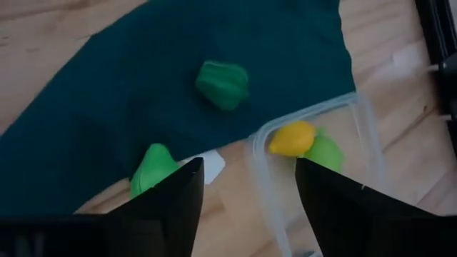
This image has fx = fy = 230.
> what correction lines the end effector up with the green toy vegetable near <221, 83>? horizontal and vertical
Use m. Roughly is fine. Just the number. Count right and up as positive.
-0.02, 0.02
> What's the horizontal offset of the yellow lemon toy near <293, 141> from the tool tip in this view in m? Roughly is fine. Just the number. Positive means right.
0.06
> If the hand keeps moving straight where it points, how far until the fingertips are level with the light green toy near <158, 166> in m? Roughly is fine. Just the number.
0.09
> What's the remaining forward stroke to the yellow lemon toy near <293, 141> in m? Roughly is fine. Just the number.
0.15
> the depth at the green toy vegetable near <221, 83> in m? Roughly is fine. Just the number.
0.23
